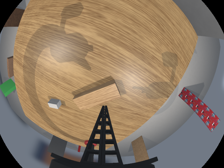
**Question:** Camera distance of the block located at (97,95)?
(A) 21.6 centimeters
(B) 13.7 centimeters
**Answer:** A

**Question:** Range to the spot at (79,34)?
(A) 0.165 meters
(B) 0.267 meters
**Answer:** A

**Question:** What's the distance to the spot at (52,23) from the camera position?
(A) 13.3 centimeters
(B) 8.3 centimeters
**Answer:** A

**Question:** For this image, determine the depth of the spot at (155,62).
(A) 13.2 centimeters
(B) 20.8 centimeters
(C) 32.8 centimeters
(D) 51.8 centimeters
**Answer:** B

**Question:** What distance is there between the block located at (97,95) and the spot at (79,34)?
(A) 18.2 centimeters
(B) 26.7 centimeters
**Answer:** A

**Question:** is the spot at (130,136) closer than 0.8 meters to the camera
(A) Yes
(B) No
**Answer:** B

